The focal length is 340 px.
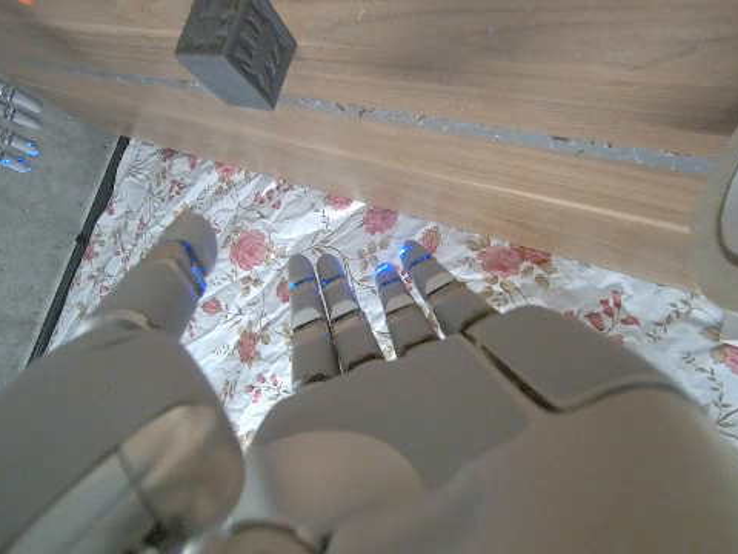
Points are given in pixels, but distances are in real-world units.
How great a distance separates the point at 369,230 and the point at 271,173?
0.748ft

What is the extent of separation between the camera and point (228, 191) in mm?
722

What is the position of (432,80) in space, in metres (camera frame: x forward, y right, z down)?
(0.256, 0.046, -0.131)

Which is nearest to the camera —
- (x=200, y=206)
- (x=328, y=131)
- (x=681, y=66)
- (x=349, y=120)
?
(x=681, y=66)

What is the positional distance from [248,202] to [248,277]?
14.6cm

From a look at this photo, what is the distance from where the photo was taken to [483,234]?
0.53 meters

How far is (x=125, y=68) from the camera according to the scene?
1.458 ft

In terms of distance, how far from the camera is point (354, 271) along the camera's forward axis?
0.58 meters

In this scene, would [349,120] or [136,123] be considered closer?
[349,120]

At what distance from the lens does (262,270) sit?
66.0cm

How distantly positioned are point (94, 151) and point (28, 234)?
245 millimetres

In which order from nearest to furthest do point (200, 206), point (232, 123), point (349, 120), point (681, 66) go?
1. point (681, 66)
2. point (349, 120)
3. point (232, 123)
4. point (200, 206)

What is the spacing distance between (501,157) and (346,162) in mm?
216

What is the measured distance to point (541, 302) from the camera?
0.48 metres

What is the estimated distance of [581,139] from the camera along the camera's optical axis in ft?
0.84

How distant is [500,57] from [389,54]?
76 millimetres

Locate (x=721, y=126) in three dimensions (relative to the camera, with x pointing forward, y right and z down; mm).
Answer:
(207, 201, -78)

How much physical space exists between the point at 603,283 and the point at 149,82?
2.153 ft

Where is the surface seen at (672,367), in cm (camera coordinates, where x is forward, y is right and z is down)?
(43.4, 36.9, 10.1)

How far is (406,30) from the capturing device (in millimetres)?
222

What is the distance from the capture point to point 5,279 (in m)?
0.77

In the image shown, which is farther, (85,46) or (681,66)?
(85,46)

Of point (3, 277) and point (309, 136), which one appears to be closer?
point (309, 136)
